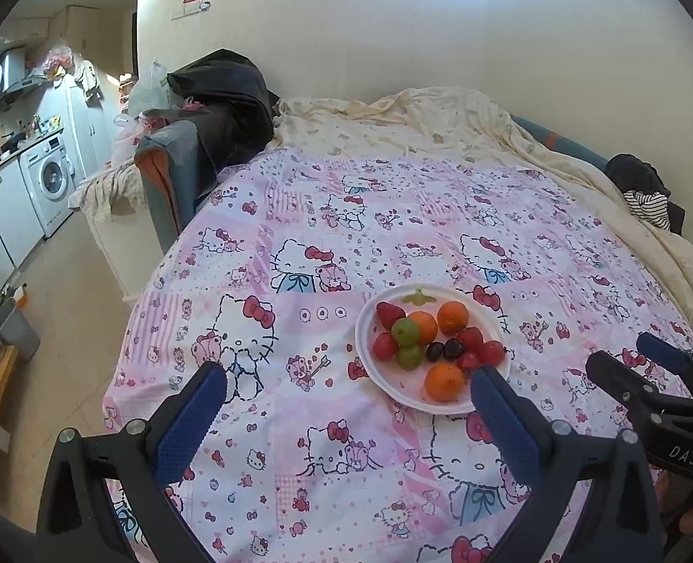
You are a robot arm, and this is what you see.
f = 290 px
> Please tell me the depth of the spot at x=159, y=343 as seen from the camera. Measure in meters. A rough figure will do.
~0.29 m.
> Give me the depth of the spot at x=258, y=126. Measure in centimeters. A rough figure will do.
~102 cm.
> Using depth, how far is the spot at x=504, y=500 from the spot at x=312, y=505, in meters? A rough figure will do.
~0.18 m.
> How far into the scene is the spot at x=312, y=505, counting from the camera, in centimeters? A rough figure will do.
~19 cm.
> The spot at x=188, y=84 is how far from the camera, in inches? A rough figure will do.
~32 in.
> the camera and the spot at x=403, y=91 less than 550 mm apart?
No.
